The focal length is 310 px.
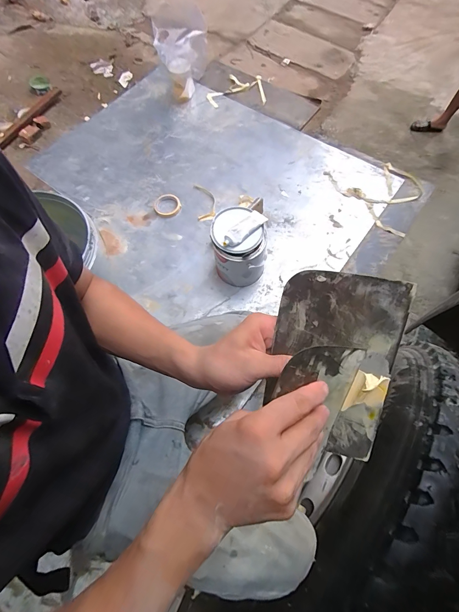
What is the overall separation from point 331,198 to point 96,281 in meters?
0.931

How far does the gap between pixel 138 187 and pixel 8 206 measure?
94.4 centimetres

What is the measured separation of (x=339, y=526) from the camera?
60.7cm

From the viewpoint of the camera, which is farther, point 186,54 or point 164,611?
point 186,54

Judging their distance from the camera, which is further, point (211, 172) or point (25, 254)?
point (211, 172)

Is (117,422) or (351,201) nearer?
(117,422)

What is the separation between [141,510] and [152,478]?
44 millimetres

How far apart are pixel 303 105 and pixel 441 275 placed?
4.174 ft

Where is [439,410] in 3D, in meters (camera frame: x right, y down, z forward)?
(0.419, 0.207, 0.611)

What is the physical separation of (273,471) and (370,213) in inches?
41.38

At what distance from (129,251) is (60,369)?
0.773 meters

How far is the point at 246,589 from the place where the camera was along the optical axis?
0.476 metres

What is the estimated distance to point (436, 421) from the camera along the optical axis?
0.597 meters

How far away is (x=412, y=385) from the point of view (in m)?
0.722

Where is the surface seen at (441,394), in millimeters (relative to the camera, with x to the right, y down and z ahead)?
(446, 185, 643)

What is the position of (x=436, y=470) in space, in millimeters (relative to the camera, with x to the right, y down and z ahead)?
(360, 286, 533)

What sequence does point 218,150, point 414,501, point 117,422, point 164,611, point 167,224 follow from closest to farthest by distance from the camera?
point 164,611, point 117,422, point 414,501, point 167,224, point 218,150

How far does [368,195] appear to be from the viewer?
1.076m

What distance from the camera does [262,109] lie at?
1246 mm

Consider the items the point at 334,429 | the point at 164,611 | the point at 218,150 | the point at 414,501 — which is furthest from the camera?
the point at 218,150

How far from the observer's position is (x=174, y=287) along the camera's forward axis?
97.6 cm

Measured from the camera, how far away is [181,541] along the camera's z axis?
0.773ft

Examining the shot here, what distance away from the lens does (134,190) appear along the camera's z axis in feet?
3.651
